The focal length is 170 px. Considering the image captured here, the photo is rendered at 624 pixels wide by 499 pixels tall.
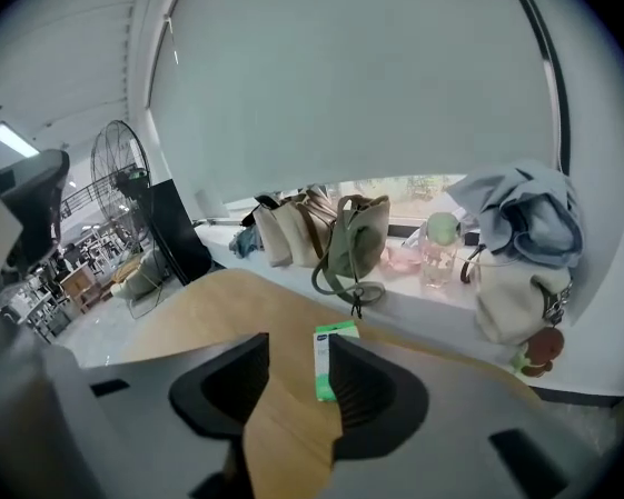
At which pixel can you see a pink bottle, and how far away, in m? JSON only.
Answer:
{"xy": [441, 246], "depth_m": 0.334}

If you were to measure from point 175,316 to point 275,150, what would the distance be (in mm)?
770

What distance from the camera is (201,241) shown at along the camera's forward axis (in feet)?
5.195

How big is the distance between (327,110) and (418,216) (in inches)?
21.23

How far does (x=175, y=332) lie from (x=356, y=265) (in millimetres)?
526

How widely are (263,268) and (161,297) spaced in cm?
156.3

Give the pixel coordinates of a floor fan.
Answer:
(122, 173)

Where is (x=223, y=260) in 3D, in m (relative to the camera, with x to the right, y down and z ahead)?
(-0.811, 0.101, 1.395)

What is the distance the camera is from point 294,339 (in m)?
0.289

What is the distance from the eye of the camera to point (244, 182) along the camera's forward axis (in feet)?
3.113

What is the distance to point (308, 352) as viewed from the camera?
0.854ft

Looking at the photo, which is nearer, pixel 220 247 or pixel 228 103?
pixel 228 103

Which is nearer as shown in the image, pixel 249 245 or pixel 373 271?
pixel 373 271

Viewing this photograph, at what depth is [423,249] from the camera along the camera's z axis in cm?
37.1

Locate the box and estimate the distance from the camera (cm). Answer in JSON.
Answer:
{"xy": [323, 361], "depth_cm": 21.6}

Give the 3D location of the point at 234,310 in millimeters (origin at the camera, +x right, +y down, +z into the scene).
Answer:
(-199, 158, 386)

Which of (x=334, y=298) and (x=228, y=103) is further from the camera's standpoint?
(x=228, y=103)

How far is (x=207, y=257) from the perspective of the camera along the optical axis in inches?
65.54

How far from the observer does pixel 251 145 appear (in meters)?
0.745

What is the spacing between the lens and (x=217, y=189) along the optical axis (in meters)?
1.207
